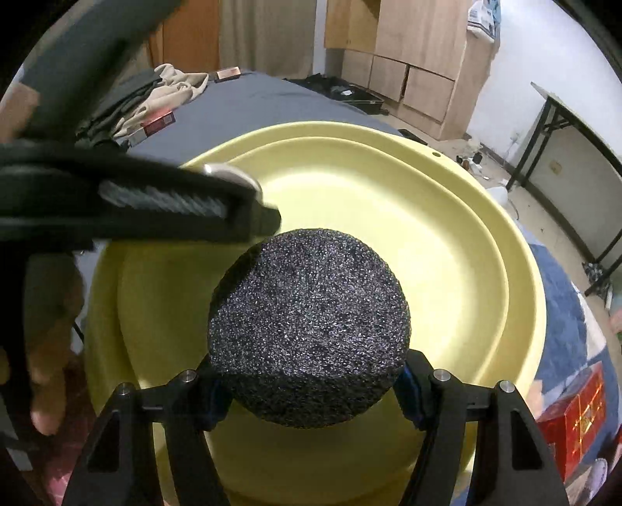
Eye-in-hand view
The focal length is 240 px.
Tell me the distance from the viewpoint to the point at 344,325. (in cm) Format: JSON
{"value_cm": 7.4}
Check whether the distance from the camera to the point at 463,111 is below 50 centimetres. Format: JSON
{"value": false}
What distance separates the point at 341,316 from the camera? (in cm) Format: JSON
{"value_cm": 7.5}
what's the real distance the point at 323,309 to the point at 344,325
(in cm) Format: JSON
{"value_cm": 0.8}
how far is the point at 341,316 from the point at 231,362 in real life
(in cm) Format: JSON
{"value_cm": 3.9}
